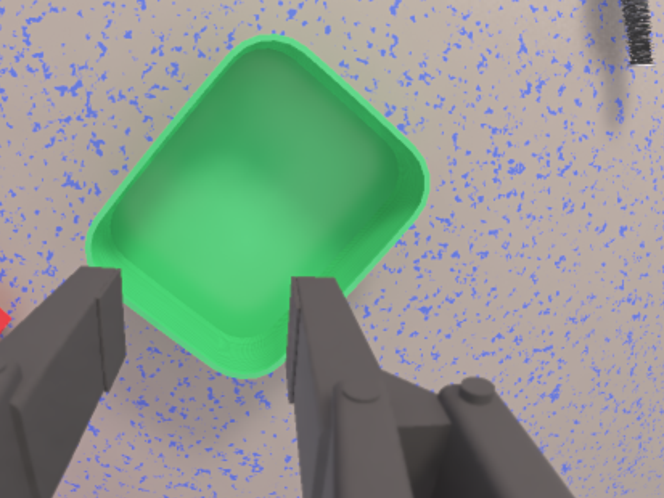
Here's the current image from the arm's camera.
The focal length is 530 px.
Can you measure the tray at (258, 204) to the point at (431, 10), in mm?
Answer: Around 113 mm
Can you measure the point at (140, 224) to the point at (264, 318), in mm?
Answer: Around 69 mm
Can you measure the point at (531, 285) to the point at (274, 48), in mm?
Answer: Around 169 mm
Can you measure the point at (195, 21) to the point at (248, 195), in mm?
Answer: Around 76 mm
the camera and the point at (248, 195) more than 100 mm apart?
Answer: Yep
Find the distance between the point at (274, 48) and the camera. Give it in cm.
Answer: Around 20.0 cm
